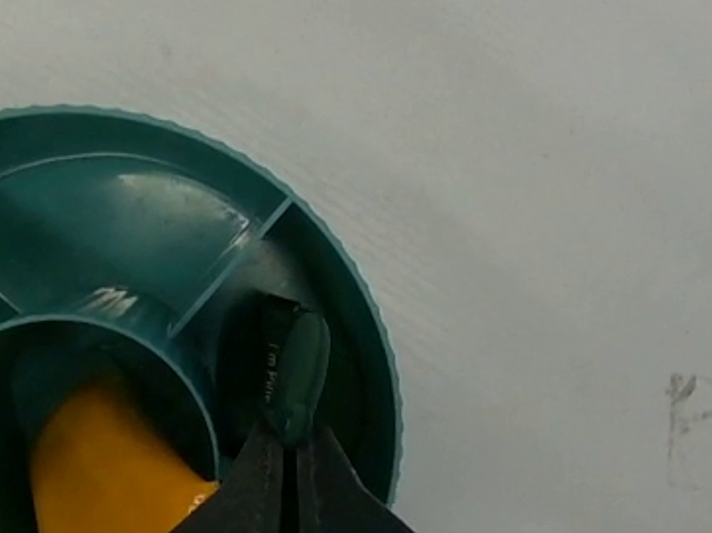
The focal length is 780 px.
the orange wedge near <97, 473> camera distance - 15.9 cm.
the spot at <40, 50> camera distance - 24.9 cm.
the spot at <292, 272> camera distance - 22.9 cm.
the spot at <534, 400> camera distance - 28.9 cm.
